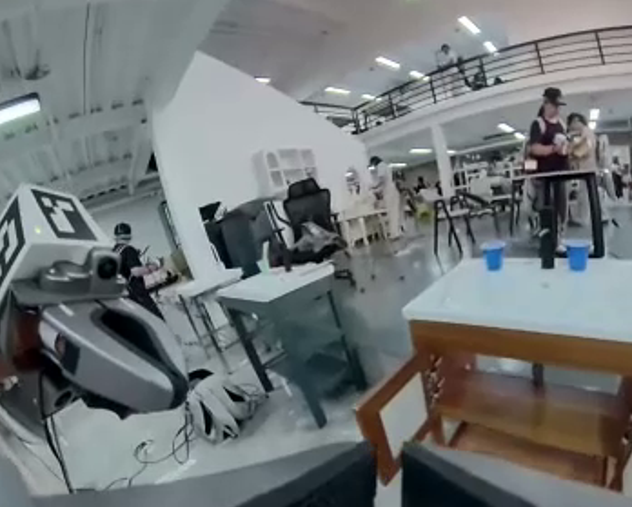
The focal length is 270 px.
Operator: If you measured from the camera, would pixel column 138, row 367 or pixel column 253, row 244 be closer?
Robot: pixel column 138, row 367
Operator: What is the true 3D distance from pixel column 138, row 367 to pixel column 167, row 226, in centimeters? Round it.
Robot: 548
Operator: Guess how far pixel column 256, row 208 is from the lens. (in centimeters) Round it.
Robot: 283
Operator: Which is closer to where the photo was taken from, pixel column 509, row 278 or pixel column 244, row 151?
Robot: pixel column 509, row 278
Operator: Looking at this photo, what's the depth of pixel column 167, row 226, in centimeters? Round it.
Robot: 496
